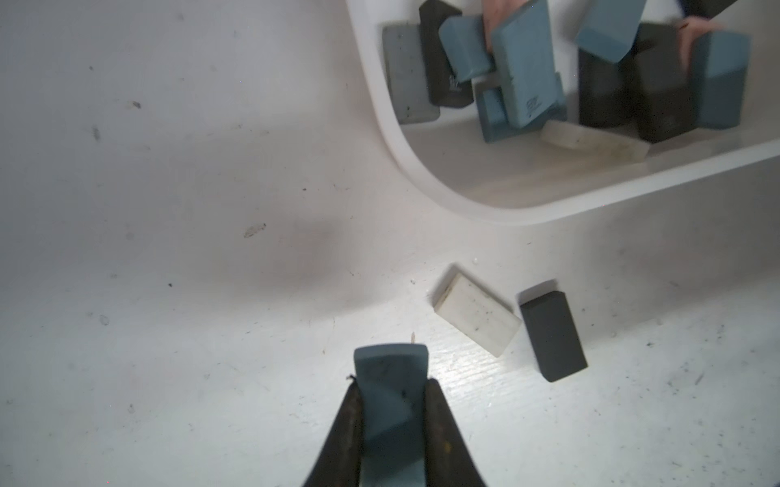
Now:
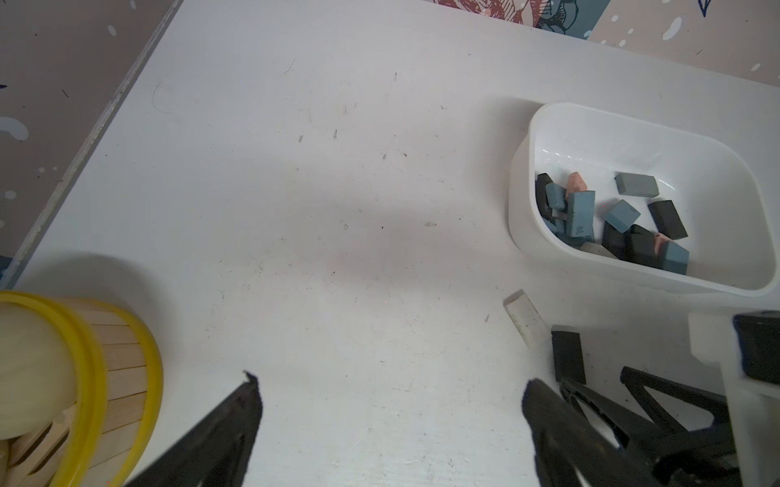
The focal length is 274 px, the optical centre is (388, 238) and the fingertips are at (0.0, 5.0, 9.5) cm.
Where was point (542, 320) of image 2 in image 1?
[499, 302]
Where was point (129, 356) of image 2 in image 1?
out of view
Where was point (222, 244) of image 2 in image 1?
out of view
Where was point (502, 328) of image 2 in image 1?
[442, 342]
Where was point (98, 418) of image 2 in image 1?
out of view
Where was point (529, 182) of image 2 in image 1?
[374, 89]
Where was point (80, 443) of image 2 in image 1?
out of view
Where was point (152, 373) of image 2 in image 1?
out of view
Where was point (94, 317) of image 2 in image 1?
out of view
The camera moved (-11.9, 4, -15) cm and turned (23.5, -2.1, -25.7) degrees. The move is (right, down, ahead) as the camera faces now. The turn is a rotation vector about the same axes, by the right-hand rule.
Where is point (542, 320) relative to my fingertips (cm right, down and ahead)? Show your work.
Match in image 1: (499, 302)
Lens distortion: small
Without the rotation = (499, 302) rotated by (-23.5, 2.1, 25.7) degrees = (462, 503)
Parallax in y = 503 - 320 = 183 px
Pixels from centre = 503 - 238 = 265 px
Depth = (focal length · move down - pixels from centre · move ahead) / parallax = (274 · 4 - 265 · (-15)) / 183 = (1096 - (-3975)) / 183 = 5071 / 183 = 27.7 cm
Right of the camera ≈ 15.5 cm
Down from the camera ≈ 7.8 cm
From the fingertips = (right, down, depth) - fingertips = (15.5, 7.8, 27.7) - (0.0, 5.0, 9.5) = (15.5, 2.8, 18.2) cm
Between the fingers? no
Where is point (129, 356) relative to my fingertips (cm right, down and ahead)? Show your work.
Match in image 1: out of view, so can't triangulate
Depth by eye ≈ 21.0 cm
Right of the camera ≈ -19.9 cm
Down from the camera ≈ 8.5 cm
From the fingertips = (right, down, depth) - fingertips = (-19.9, 8.5, 21.0) - (0.0, 5.0, 9.5) = (-19.9, 3.5, 11.5) cm
Between the fingers? no
